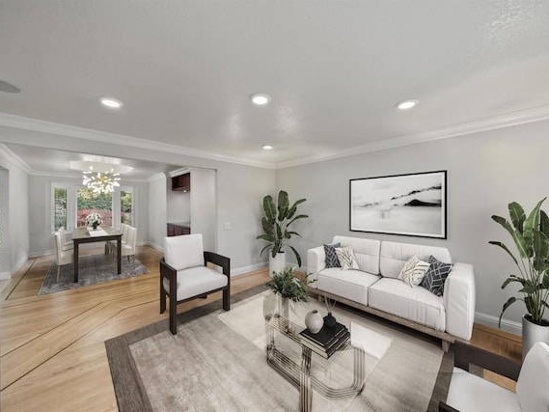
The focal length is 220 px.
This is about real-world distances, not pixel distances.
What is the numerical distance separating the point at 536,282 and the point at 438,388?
142 cm

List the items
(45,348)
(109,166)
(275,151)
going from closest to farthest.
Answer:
(45,348) < (275,151) < (109,166)

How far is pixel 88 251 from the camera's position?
258 inches

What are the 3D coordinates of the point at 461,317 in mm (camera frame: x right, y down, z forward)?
(1815, 1084, 2103)

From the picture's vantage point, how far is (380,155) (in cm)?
354

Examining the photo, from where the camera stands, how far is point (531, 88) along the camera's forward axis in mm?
1928

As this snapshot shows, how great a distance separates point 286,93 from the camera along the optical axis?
1976 millimetres

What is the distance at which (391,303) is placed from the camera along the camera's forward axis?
8.18ft

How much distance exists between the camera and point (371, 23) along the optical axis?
1.22m

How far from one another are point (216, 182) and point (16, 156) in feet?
13.9

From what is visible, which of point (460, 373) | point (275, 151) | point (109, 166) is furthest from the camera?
point (109, 166)

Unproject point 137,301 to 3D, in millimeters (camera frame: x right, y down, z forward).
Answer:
(-2098, 1459, 3307)

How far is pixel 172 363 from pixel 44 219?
716cm

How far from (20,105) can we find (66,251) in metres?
3.37

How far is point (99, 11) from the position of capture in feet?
3.71

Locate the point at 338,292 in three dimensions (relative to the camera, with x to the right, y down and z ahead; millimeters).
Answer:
(876, 1192, 2980)

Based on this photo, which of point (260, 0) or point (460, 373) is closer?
point (260, 0)

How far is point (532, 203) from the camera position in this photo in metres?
2.40

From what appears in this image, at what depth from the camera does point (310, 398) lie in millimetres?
1543

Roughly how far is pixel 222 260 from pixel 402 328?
8.01 feet

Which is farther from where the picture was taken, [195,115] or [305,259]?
[305,259]

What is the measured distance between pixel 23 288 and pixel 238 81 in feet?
16.8

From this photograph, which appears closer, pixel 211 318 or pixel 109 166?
pixel 211 318
